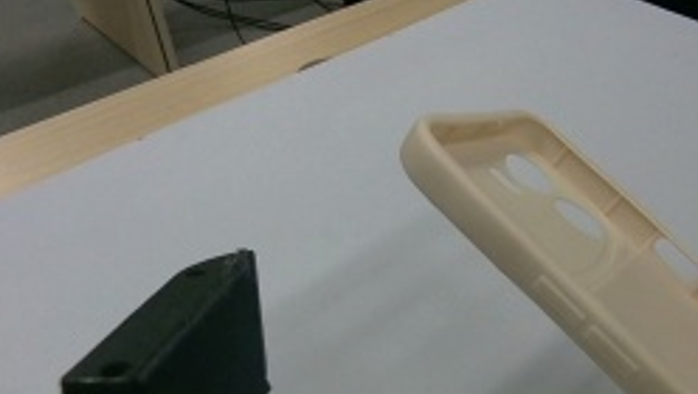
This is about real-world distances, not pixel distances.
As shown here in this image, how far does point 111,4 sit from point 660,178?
180.6 centimetres

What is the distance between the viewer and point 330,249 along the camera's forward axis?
306 mm

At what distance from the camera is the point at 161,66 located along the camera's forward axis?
5.933 ft

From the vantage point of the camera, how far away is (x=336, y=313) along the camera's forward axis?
27.4 centimetres

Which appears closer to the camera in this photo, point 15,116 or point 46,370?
point 46,370

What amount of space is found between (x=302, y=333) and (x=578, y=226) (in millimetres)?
136

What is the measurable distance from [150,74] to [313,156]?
5.318 ft

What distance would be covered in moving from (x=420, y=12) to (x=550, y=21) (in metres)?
0.124

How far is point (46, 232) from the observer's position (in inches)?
13.01

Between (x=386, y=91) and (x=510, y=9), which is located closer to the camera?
(x=386, y=91)

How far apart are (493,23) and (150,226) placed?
1.004 feet

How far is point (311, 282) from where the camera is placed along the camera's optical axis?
0.289 meters

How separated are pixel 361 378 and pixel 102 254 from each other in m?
0.148

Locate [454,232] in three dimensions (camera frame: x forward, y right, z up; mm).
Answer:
(309, 55, -18)

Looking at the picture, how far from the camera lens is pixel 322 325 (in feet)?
0.885

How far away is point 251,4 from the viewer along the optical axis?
6.772ft

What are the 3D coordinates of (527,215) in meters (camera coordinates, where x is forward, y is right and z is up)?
(0.168, 0.051, -0.005)

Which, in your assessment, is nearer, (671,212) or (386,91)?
(671,212)

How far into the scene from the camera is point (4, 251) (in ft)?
1.054

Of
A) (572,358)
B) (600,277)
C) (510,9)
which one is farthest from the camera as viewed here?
(510,9)

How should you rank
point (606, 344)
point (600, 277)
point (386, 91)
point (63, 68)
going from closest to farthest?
point (606, 344) < point (600, 277) < point (386, 91) < point (63, 68)

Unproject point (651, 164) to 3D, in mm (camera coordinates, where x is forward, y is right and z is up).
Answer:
(337, 177, 20)

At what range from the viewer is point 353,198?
0.334m
